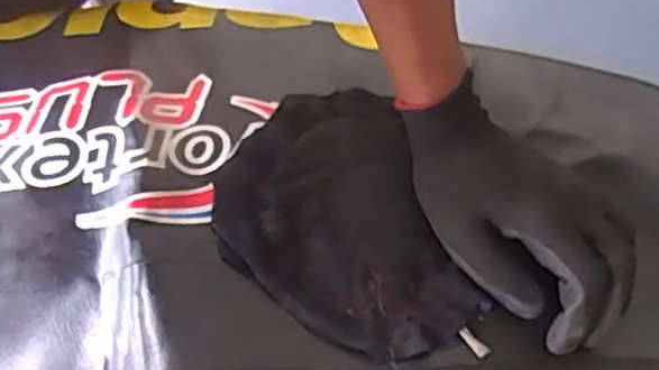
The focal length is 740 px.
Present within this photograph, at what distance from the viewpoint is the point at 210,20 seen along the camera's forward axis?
0.583 metres

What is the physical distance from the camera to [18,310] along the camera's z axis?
0.449 m

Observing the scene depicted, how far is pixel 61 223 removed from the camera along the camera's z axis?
47.5cm

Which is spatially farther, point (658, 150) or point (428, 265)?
point (658, 150)

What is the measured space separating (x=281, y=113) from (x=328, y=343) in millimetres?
175

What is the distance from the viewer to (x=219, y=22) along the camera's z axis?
1.909 feet

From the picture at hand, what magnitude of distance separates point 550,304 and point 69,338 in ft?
0.958

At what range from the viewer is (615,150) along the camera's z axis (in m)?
0.538

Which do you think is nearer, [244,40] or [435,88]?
[435,88]

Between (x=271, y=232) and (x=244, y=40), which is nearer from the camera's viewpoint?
(x=271, y=232)

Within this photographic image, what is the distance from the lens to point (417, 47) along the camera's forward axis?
45.7cm

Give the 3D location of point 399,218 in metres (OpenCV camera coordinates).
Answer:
(0.045, 0.022, 0.499)

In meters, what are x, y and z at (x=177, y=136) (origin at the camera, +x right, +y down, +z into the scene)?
(-0.107, -0.035, 0.516)

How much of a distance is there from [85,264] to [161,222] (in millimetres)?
56

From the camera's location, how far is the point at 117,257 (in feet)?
1.512

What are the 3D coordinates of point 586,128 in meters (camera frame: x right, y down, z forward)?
(0.179, -0.039, 0.547)

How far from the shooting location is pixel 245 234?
47.5cm

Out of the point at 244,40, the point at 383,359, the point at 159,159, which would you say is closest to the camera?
the point at 383,359

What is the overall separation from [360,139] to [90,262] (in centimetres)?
20.3

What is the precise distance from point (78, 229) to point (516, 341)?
0.286m

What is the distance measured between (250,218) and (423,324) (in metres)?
0.128

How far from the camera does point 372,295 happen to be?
0.461m

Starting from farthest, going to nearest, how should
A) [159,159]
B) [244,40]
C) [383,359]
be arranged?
[244,40] → [159,159] → [383,359]
